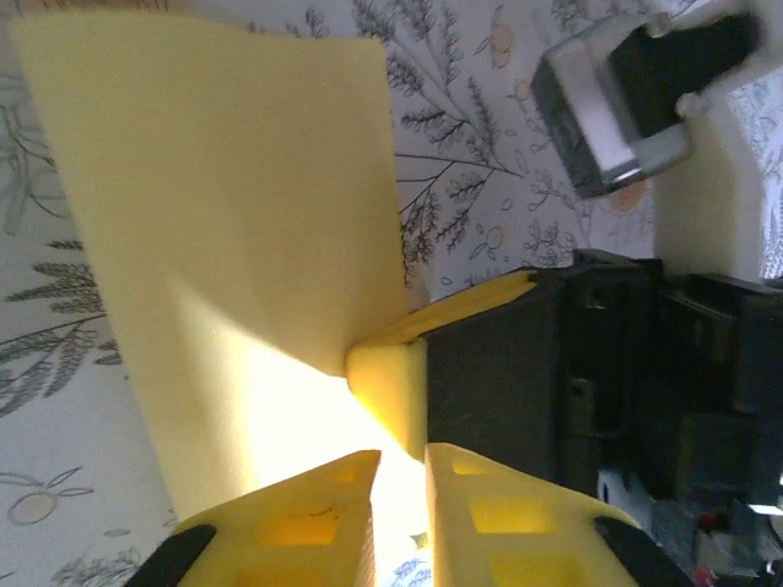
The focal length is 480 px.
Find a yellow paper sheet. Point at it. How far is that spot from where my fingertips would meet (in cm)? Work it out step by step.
Where the fingertips would meet: pixel (404, 468), depth ≈ 9.4 cm
Yellow paper sheet: pixel (224, 158), depth ≈ 11.8 cm
Ahead = object depth − fingertip depth = 11.8 − 9.4 = 2.4 cm
Right of the fingertips ≈ -4.4 cm
Down from the fingertips ≈ -6.8 cm
Straight-line distance = √(ahead² + right² + down²) = √(2.4² + (-4.4)² + (-6.8)²) = 8.4 cm
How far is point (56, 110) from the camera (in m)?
0.096
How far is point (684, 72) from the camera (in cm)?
10.5
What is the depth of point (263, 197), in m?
0.126
